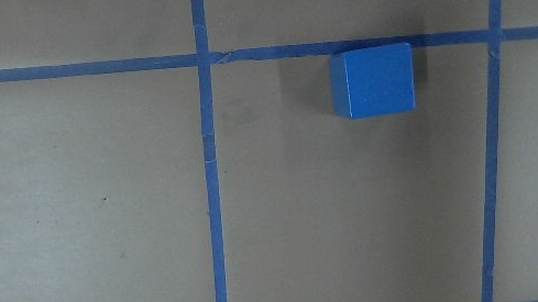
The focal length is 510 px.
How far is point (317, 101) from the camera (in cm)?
42.5
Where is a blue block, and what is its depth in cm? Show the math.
Location: (372, 78)
Endpoints: (332, 87), (413, 76)
Size in pixels = sqrt((413 - 332)**2 + (87 - 76)**2) = 82 px
Physical size ~ 6.1 cm
Depth = focal length * physical size / size in pixels = 510 * 6.1 / 82 = 37.9 cm
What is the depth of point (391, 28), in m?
0.413
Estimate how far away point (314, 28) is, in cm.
41.3
